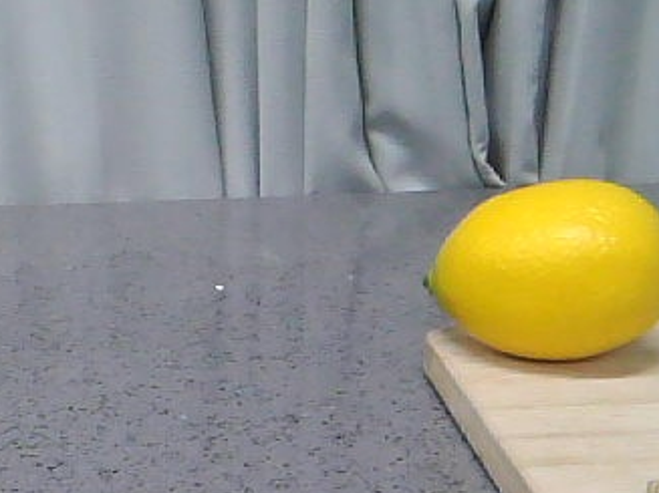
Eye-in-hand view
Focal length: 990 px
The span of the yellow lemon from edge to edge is 0.07 meters.
